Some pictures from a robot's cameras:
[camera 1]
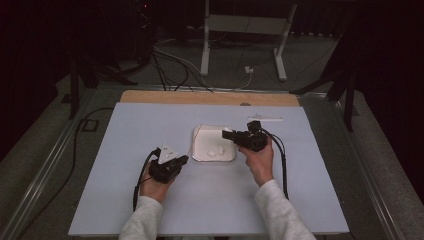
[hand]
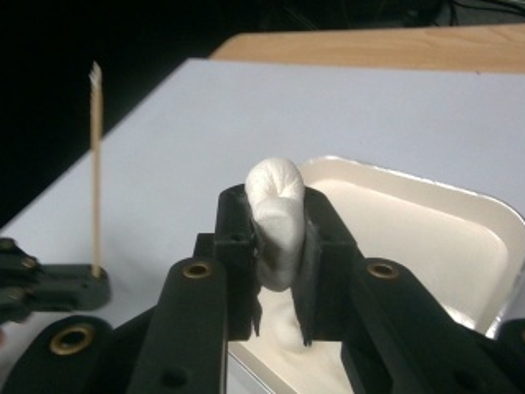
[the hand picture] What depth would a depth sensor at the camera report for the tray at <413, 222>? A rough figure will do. 23cm
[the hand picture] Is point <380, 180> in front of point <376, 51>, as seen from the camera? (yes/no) Yes
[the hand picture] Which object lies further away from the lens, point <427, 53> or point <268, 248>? Point <427, 53>
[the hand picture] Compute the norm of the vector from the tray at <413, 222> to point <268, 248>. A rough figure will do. 16cm
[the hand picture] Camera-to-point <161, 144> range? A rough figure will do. 41cm
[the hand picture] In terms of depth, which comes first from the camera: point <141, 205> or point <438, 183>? Point <438, 183>
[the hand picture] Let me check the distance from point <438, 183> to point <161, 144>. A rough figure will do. 30cm
